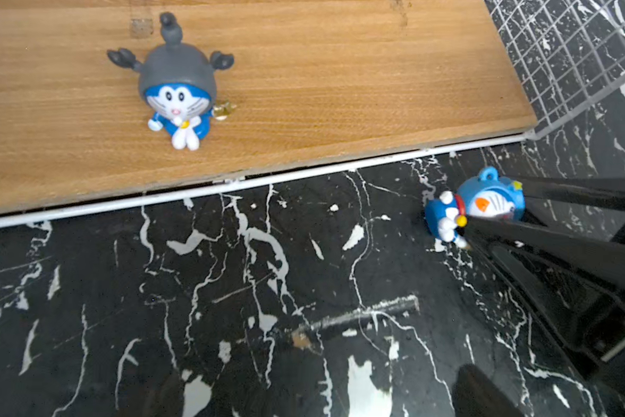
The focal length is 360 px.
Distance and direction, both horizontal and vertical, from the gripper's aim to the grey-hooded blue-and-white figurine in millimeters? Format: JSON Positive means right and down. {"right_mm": -54, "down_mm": -63}
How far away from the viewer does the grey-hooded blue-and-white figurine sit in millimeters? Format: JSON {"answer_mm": 134}
